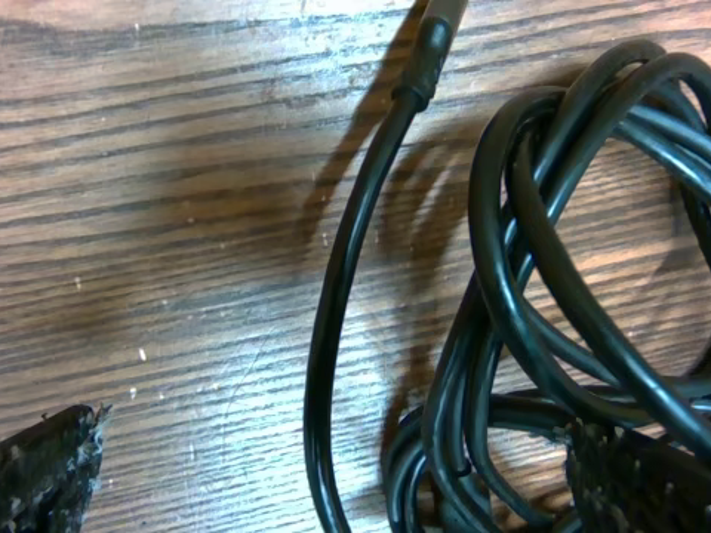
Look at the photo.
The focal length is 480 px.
- Compare the point at (43, 125) with the point at (529, 486): which one is closer to the camera?
[a] the point at (529, 486)
[b] the point at (43, 125)
- b
- Compare the point at (296, 206) with the point at (582, 492): which one is closer to the camera?
[a] the point at (582, 492)
[b] the point at (296, 206)
- a
- Compare the point at (95, 467) with the point at (414, 339): which one is closer to the camera?
[a] the point at (95, 467)
[b] the point at (414, 339)
- a
